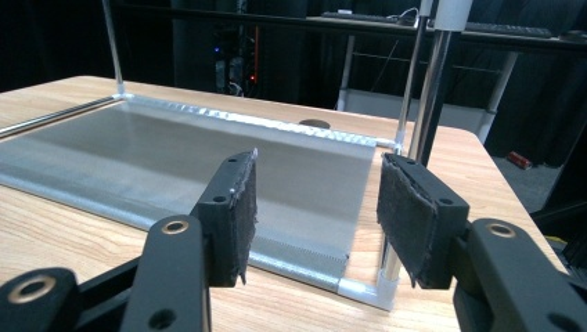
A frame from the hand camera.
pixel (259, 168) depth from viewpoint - 13.7 inches
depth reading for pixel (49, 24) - 47.3 inches
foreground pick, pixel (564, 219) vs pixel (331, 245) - pixel (331, 245)
